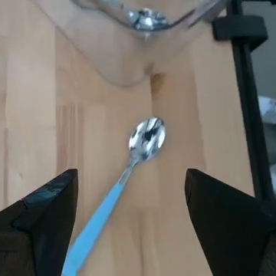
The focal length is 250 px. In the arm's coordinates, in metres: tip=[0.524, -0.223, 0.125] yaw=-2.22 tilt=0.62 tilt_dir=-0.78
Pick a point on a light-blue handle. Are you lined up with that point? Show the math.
Light-blue handle: at (100, 215)
Going straight down, the gripper lands at: (107, 195)
Gap right in the picture: about -0.007 m
Gap up in the picture: about -0.018 m
Picture right, in the arm's axes = (cos(yaw), sin(yaw)) = (cos(-2.22), sin(-2.22)) = (-0.605, -0.797)
Picture up, in the arm's axes = (-sin(yaw), cos(yaw)) = (0.797, -0.605)
Move = gap right * picture right + gap up * picture up = -0.007 * (-0.605, -0.797) + (-0.018) * (0.797, -0.605) = (-0.010, 0.016) m
Goal = tip + move = (0.524, -0.223) + (-0.010, 0.016) = (0.514, -0.207) m
Length of the move = sqrt((-0.010)^2 + 0.016^2) = 0.019 m
Lined up (within 0.02 m)? 0.019 < 0.02, so yes
